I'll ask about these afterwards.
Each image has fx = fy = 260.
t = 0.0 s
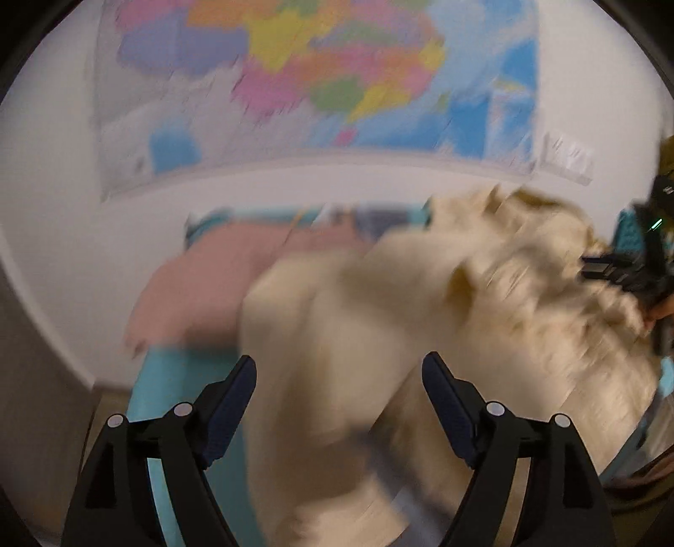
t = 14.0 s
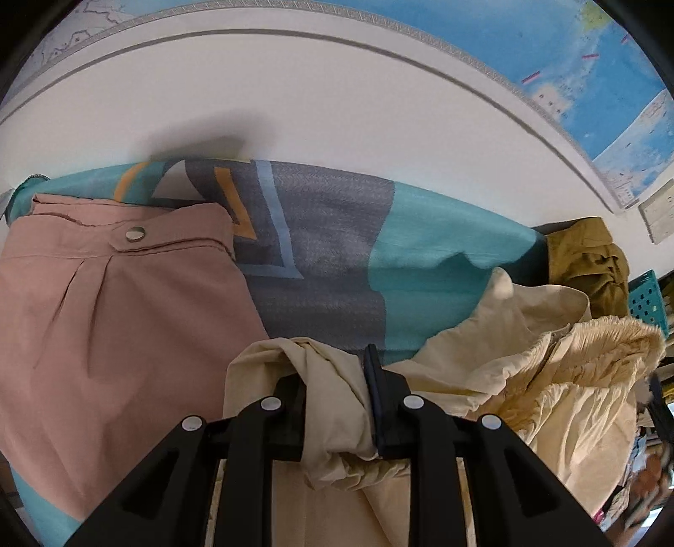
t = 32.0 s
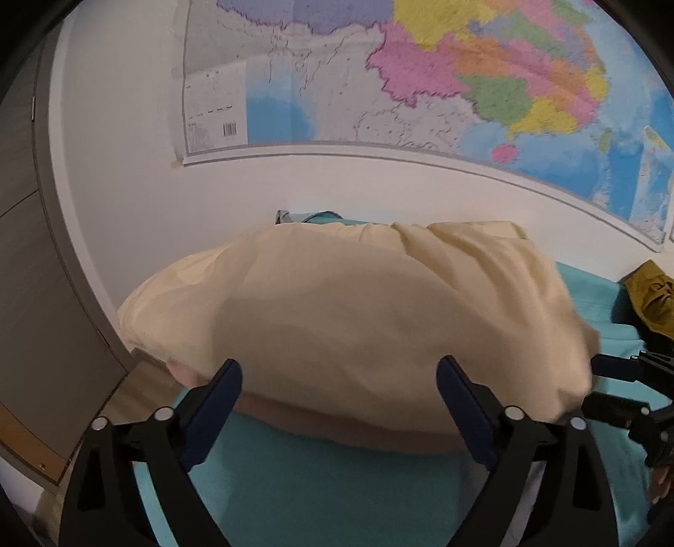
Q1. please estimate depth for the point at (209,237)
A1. ~45.7 cm

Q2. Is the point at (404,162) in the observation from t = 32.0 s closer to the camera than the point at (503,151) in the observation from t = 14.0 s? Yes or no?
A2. no

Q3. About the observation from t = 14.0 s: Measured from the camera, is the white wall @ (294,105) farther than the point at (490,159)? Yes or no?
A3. no

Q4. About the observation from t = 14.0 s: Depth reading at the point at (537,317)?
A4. ~18.9 cm

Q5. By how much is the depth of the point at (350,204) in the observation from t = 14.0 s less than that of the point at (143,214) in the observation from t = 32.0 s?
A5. 30.4 cm

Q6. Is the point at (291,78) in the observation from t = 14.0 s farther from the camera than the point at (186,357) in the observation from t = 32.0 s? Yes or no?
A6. no

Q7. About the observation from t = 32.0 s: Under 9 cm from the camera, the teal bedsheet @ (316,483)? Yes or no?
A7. no

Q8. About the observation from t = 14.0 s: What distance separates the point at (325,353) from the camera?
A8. ~9.8 cm

